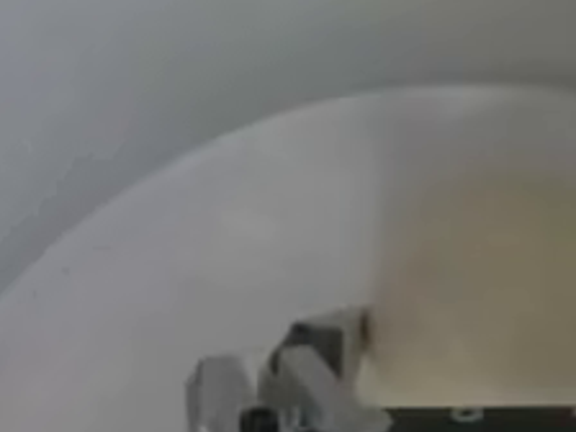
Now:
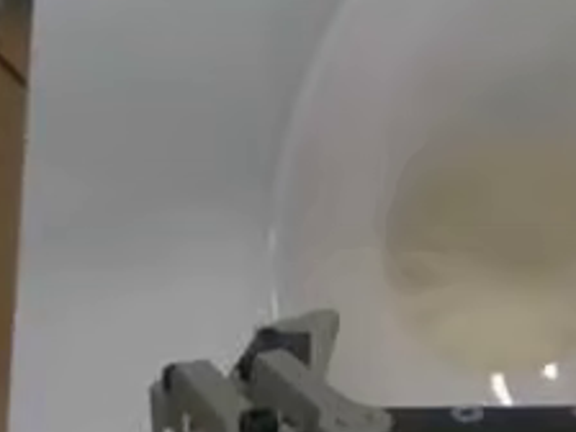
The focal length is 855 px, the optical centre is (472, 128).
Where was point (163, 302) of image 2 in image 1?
out of view
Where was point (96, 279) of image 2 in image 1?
out of view
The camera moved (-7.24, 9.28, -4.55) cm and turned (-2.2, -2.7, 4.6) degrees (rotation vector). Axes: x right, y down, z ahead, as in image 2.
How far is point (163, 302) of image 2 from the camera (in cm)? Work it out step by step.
Same point in image 1: out of view, so can't triangulate
Estimated depth ≈ 27.5 cm
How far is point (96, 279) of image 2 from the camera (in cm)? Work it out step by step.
Same point in image 1: out of view, so can't triangulate
Estimated depth ≈ 27.3 cm
